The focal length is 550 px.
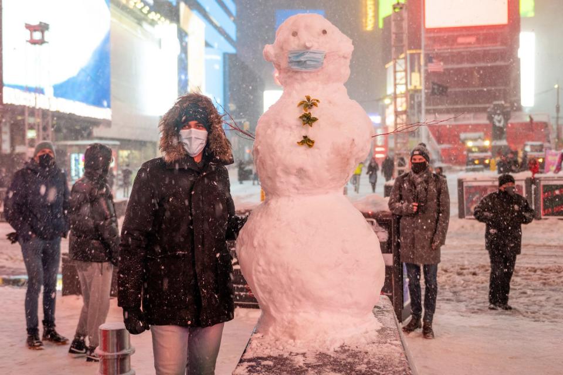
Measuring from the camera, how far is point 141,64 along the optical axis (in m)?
42.5

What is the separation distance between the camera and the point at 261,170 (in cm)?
278

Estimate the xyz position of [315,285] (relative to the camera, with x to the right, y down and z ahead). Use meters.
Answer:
(0.16, 0.46, 2.60)

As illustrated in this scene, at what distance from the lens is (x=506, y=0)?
170 ft

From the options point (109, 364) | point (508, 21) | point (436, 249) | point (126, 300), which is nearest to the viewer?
point (126, 300)

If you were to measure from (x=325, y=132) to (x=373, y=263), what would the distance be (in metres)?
0.69

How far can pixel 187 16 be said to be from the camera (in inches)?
2165

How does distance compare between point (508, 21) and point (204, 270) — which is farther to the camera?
point (508, 21)

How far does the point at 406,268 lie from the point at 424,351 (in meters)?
0.90

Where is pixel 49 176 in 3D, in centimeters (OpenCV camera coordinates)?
(-207, -10, 491)

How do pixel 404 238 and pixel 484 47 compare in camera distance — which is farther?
pixel 484 47

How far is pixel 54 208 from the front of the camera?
488cm

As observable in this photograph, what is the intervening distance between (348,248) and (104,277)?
2.56 meters

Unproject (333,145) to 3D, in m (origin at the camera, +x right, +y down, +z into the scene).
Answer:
(0.25, -0.20, 2.68)

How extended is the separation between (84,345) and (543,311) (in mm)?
4760

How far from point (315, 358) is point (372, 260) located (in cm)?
56

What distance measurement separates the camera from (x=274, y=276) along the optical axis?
2.65m

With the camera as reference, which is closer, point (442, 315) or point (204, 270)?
point (204, 270)

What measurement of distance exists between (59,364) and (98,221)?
1212 mm

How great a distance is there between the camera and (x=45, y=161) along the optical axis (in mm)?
4926

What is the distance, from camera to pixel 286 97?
284 centimetres

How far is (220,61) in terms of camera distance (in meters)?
78.9

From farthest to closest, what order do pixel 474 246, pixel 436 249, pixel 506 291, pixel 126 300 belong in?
1. pixel 474 246
2. pixel 506 291
3. pixel 436 249
4. pixel 126 300
